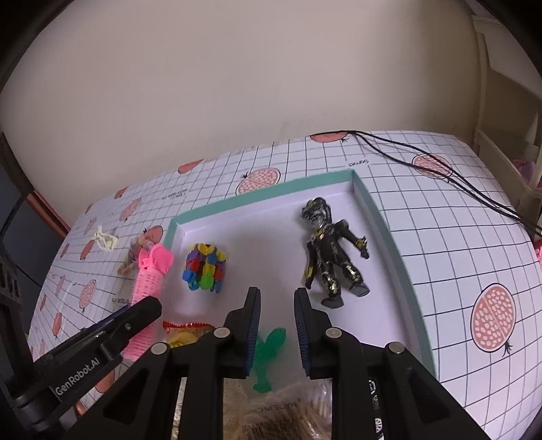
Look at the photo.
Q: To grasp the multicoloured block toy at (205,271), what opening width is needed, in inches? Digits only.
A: 1.5
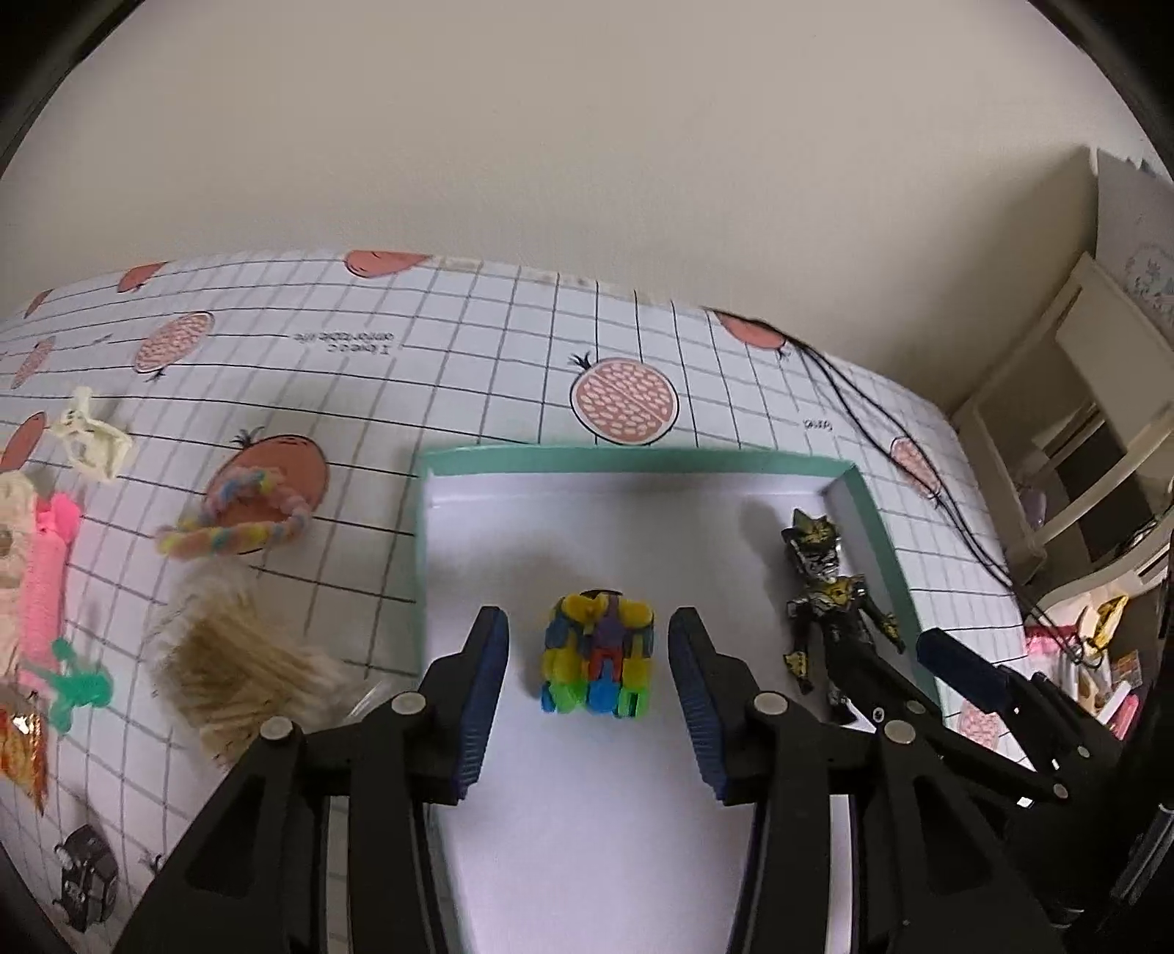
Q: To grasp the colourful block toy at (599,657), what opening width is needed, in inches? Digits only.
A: 1.4
